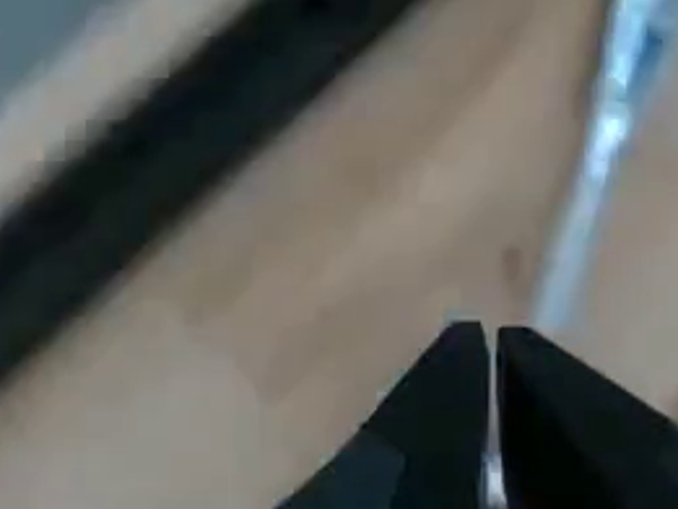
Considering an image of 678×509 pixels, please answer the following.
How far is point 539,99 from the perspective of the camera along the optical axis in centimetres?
18.4

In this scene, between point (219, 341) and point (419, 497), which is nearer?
point (419, 497)

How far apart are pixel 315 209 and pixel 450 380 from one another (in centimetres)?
10.0

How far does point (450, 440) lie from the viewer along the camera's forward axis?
72mm

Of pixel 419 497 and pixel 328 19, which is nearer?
pixel 419 497

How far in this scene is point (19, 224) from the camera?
6.58 inches

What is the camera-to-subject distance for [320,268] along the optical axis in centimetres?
17.8

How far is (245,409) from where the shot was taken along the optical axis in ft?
0.570

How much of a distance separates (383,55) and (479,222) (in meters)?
0.044

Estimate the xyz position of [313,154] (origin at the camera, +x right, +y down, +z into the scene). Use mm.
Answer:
(-5, -22, 183)

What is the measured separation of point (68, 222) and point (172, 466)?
2.05 inches

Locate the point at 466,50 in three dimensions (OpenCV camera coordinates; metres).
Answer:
(0.029, -0.046, 0.187)

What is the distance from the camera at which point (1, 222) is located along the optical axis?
0.168 metres

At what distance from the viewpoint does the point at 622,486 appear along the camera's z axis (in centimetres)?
6.3

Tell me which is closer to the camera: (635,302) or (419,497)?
(419,497)

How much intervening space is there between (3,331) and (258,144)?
2.40 inches

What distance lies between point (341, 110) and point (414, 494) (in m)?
0.132

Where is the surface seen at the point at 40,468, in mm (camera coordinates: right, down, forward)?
(-58, 42, 173)

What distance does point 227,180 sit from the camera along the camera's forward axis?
182 mm

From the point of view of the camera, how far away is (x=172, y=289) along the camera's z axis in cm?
17.9

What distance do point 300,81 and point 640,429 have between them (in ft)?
0.389
